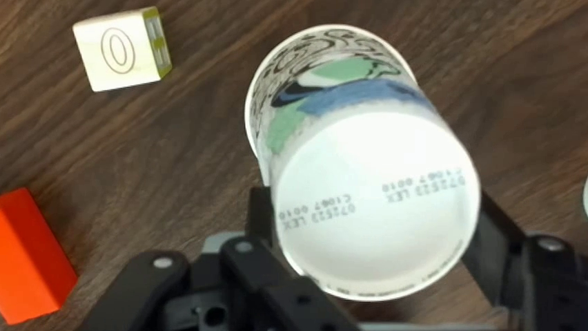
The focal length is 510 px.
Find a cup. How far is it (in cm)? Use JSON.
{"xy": [368, 170], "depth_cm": 14.7}
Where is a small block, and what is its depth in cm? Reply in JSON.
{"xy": [122, 42], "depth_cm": 21.3}
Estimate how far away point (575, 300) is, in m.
0.094
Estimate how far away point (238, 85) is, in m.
0.248
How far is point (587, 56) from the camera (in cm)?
24.7
